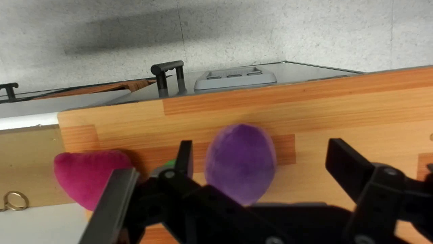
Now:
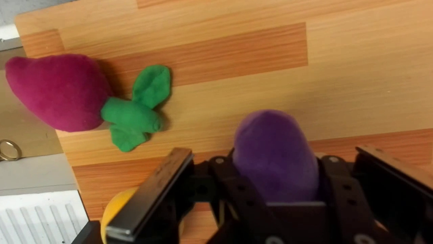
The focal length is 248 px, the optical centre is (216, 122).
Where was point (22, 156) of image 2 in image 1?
[29, 205]
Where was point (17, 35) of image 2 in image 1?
[56, 124]
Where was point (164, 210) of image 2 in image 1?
on the gripper
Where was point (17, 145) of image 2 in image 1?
[25, 196]
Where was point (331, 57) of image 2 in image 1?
[313, 159]
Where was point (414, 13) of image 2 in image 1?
[372, 134]
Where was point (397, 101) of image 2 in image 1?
hidden
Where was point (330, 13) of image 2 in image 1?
[312, 129]
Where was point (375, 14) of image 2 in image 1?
[345, 132]
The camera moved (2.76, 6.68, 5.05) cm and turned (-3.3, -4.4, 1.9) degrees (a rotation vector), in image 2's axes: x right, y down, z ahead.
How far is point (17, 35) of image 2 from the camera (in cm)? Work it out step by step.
Match in image 1: (56, 124)
Lens distortion: small
Without the rotation = (56, 124) rotated by (3.3, 4.4, -1.9) degrees = (82, 115)
Shift in y = 115 - 35 = 80 px
Pixels from centre = 115 - 122 = -7 px
Depth = (focal length * move down - pixels from centre * move ahead) / shift = (248 * 6.68 - (-7) * 5.05) / 80 = (1656.64 - (-35.35)) / 80 = 1691.99 / 80 = 21.1 cm
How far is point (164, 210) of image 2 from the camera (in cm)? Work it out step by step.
Match in image 1: it moves with the camera, so can't triangulate
Depth by eye: about 9.1 cm
